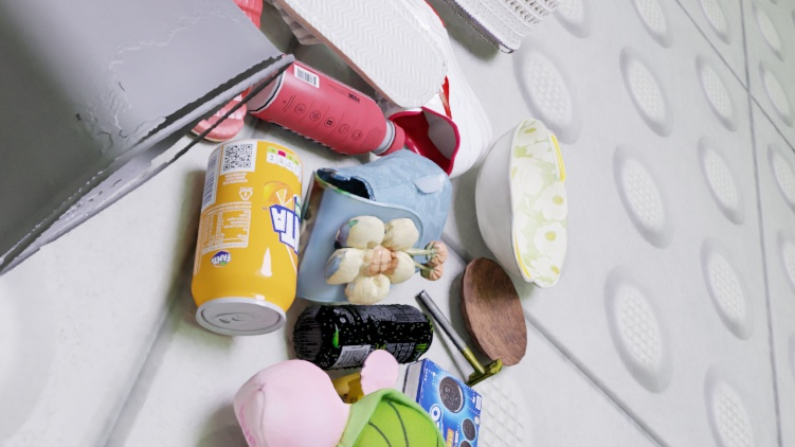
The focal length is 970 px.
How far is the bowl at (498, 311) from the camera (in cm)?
101.0
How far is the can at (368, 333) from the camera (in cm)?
84.0
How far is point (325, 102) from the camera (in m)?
0.89
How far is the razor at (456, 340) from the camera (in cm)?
95.3
